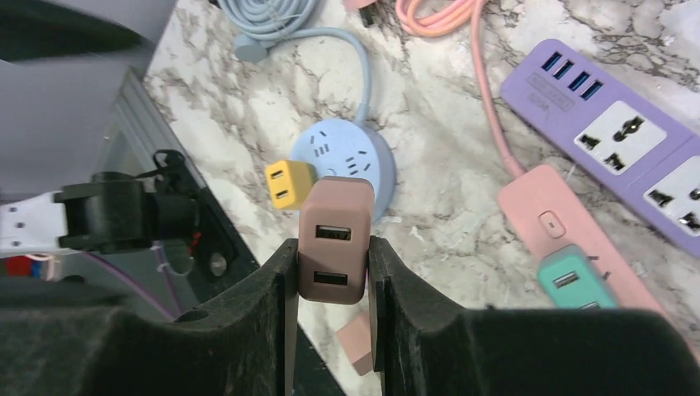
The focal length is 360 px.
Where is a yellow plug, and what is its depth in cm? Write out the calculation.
Position in the image: (290, 175)
Endpoints: (290, 161), (290, 209)
Span in the image = 209 - 161 = 48 px
Real span ≈ 4.2 cm
Distance from the camera = focal length · real span / span in the image = 360 · 4.2 / 48 = 31.5 cm
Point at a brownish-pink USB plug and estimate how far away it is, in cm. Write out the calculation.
Position in the image: (338, 204)
Endpoints: (299, 235), (368, 243)
Span in the image = √((368 - 299)² + (243 - 235)²) = 69 px
Real span ≈ 2.4 cm
Distance from the camera = focal length · real span / span in the image = 360 · 2.4 / 69 = 12.5 cm
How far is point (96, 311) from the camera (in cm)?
3.4
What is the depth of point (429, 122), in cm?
31.0
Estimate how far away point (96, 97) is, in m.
0.59
